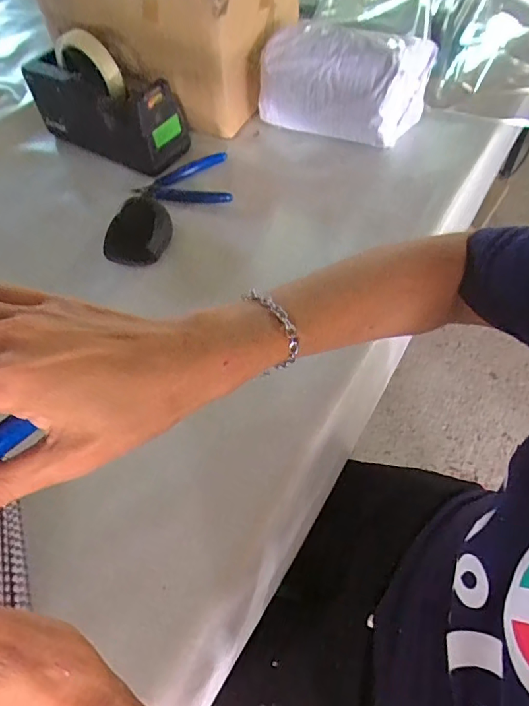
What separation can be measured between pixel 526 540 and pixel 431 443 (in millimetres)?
949

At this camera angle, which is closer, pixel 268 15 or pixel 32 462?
pixel 32 462

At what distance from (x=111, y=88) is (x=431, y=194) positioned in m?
0.388

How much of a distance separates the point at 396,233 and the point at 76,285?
1.151 feet

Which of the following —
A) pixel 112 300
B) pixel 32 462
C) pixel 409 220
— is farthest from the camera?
pixel 409 220

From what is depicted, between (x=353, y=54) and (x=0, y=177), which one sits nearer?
(x=353, y=54)

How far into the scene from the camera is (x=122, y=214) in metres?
0.489

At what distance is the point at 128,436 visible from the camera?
228mm

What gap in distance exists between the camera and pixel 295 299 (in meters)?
0.283

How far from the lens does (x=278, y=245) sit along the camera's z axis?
52.5cm

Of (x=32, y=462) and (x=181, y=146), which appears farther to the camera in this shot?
(x=181, y=146)

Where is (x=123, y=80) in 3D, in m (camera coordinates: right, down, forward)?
(-0.160, -0.308, 0.546)

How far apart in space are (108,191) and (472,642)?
57.2 centimetres

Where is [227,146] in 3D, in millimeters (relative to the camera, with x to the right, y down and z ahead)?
(-47, -263, 612)

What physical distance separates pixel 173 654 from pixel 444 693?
181 mm

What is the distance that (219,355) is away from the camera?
24.6 centimetres

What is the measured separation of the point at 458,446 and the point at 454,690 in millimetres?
944

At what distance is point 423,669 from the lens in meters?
0.336

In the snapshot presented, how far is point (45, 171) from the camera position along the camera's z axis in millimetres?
606

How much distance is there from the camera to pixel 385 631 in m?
0.393

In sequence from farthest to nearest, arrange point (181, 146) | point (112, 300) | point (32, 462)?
point (181, 146) → point (112, 300) → point (32, 462)

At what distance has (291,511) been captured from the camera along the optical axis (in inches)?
14.85

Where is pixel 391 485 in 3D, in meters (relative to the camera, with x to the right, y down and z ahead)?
(0.142, 0.149, 0.539)
